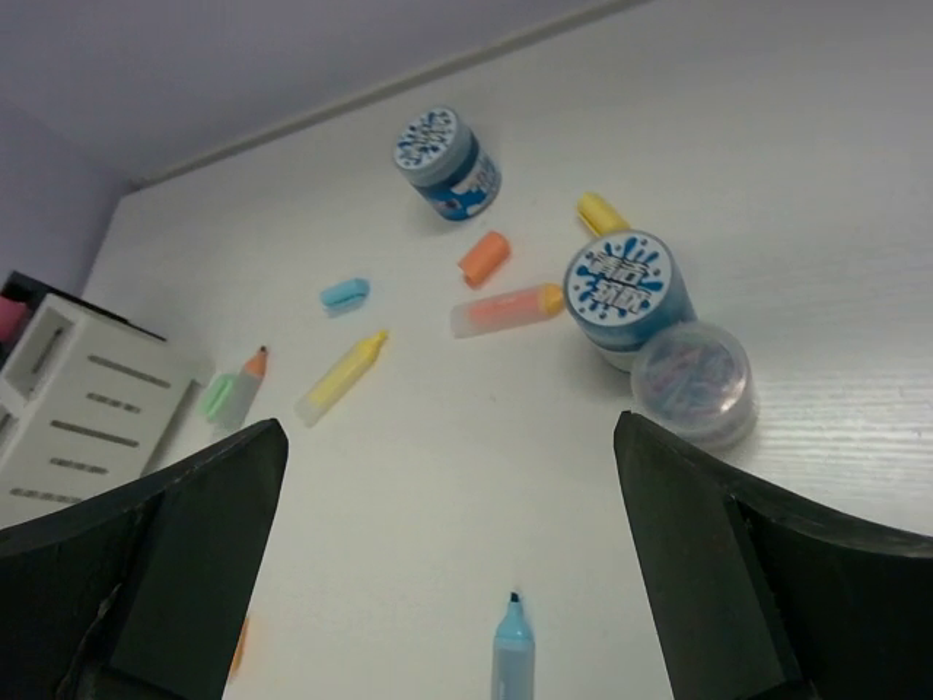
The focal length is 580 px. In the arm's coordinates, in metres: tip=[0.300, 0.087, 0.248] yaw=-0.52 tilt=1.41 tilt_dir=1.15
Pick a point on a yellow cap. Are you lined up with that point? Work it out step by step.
Yellow cap: pixel (594, 210)
Going straight down, the gripper lands at: (659, 558)
Error right in the image ≈ 0.000 m
Error up in the image ≈ 0.229 m
Image right, in the arm's axes = (cos(yaw), sin(yaw)) = (cos(-0.52), sin(-0.52)) = (0.868, -0.497)
Image up, in the arm's axes = (-sin(yaw), cos(yaw)) = (0.497, 0.868)
Move = error right × image right + error up × image up = 0.000 × (0.868, -0.497) + 0.229 × (0.497, 0.868) = (0.114, 0.199) m
Target = tip + move = (0.300, 0.087) + (0.114, 0.199) = (0.414, 0.286) m
Length of the move = √(0.114² + 0.199²) = 0.229 m
Lined up (within 0.02 m)? 0.229 ≥ 0.02, so no
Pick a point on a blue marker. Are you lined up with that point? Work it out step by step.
Blue marker: pixel (513, 648)
Going straight down, the gripper lands at: (659, 558)
Error right in the image ≈ -0.086 m
Error up in the image ≈ -0.042 m
Image right, in the arm's axes = (cos(yaw), sin(yaw)) = (cos(-0.52), sin(-0.52)) = (0.868, -0.497)
Image up, in the arm's axes = (-sin(yaw), cos(yaw)) = (0.497, 0.868)
Move = error right × image right + error up × image up = -0.086 × (0.868, -0.497) + (-0.042) × (0.497, 0.868) = (-0.096, 0.006) m
Target = tip + move = (0.300, 0.087) + (-0.096, 0.006) = (0.204, 0.093) m
Length of the move = √((-0.096)² + 0.006²) = 0.096 m
Lined up (within 0.02 m)? 0.096 ≥ 0.02, so no
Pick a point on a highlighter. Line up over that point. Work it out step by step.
Highlighter: pixel (357, 360)
Going straight down, the gripper lands at: (659, 558)
Error right in the image ≈ -0.213 m
Error up in the image ≈ 0.172 m
Image right, in the arm's axes = (cos(yaw), sin(yaw)) = (cos(-0.52), sin(-0.52)) = (0.868, -0.497)
Image up, in the arm's axes = (-sin(yaw), cos(yaw)) = (0.497, 0.868)
Move = error right × image right + error up × image up = -0.213 × (0.868, -0.497) + 0.172 × (0.497, 0.868) = (-0.099, 0.255) m
Target = tip + move = (0.300, 0.087) + (-0.099, 0.255) = (0.201, 0.342) m
Length of the move = √((-0.099)² + 0.255²) = 0.274 m
Lined up to begin with (within 0.02 m)? 0.274 ≥ 0.02, so no
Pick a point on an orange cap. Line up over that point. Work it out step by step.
Orange cap: pixel (493, 248)
Going straight down, the gripper lands at: (659, 558)
Error right in the image ≈ -0.081 m
Error up in the image ≈ 0.229 m
Image right, in the arm's axes = (cos(yaw), sin(yaw)) = (cos(-0.52), sin(-0.52)) = (0.868, -0.497)
Image up, in the arm's axes = (-sin(yaw), cos(yaw)) = (0.497, 0.868)
Move = error right × image right + error up × image up = -0.081 × (0.868, -0.497) + 0.229 × (0.497, 0.868) = (0.044, 0.239) m
Target = tip + move = (0.300, 0.087) + (0.044, 0.239) = (0.344, 0.326) m
Length of the move = √(0.044² + 0.239²) = 0.243 m
Lined up to begin with (within 0.02 m)? 0.243 ≥ 0.02, so no
